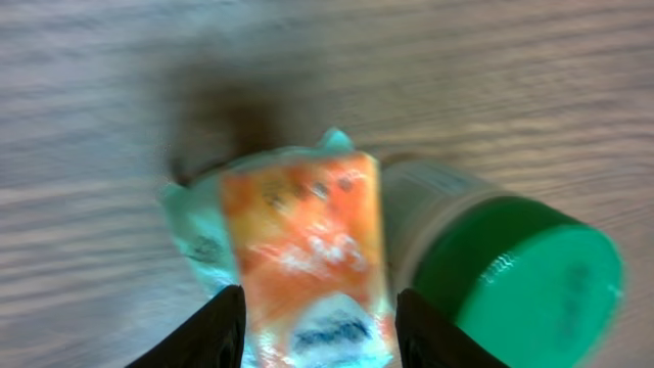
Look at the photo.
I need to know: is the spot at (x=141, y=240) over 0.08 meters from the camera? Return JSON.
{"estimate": true}

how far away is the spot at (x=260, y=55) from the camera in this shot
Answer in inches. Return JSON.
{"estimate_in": 5.2}

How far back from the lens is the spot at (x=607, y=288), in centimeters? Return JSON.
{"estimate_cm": 10.3}

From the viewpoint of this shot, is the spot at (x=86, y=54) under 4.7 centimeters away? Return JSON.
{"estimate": false}

